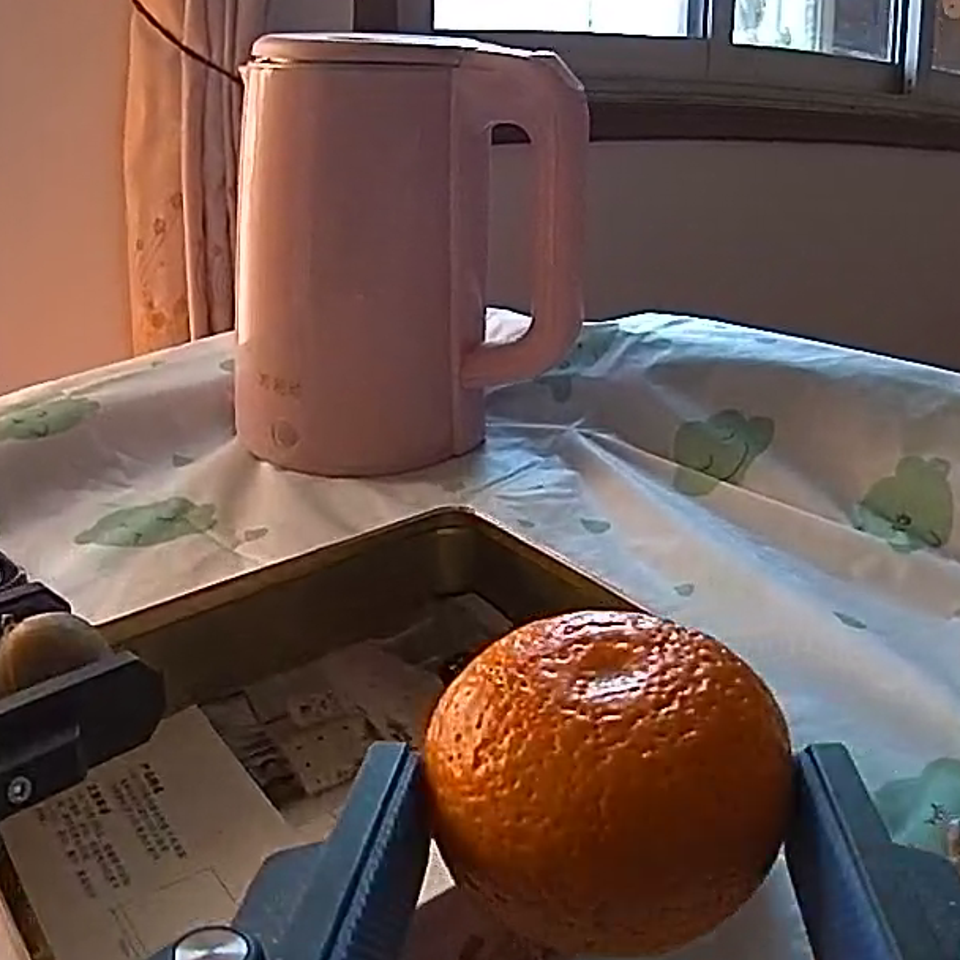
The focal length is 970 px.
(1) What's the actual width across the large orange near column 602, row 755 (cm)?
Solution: around 4.2 centimeters
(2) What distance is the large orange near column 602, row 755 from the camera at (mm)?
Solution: around 102 millimeters
